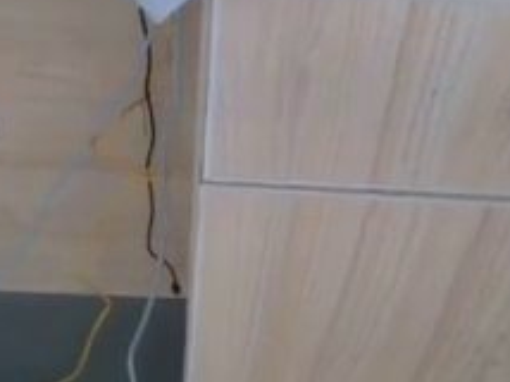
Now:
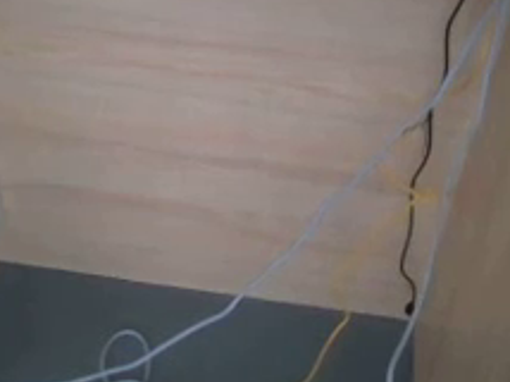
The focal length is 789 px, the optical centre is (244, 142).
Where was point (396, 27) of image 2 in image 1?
[95, 6]
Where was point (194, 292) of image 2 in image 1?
out of view
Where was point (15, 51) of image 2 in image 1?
out of view
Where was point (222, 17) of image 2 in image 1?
out of view
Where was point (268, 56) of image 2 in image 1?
out of view
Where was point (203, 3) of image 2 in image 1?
out of view
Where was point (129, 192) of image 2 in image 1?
out of view
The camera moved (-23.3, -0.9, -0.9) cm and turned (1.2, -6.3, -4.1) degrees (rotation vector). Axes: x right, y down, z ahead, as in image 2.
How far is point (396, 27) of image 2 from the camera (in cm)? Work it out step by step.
In image 1: (95, 6)
Lens distortion: small
Corrected for the turn = (95, 6) rotated by (-1.2, 6.3, 4.1) degrees = (193, 18)
Disparity in x = 193 - 396 = -203 px
Pixels from centre = 193 - 244 = -51 px
Depth = (focal length · move right - pixels from centre · move ahead) / disparity = (789 · (-23.3) - (-51) · (-0.9)) / (-203) = (-18383.7 - 45.9) / (-203) = -18429.6 / (-203) = 90.8 cm
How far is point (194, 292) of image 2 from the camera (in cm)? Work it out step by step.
In image 1: out of view, so can't triangulate
Estimated depth ≈ 127.4 cm
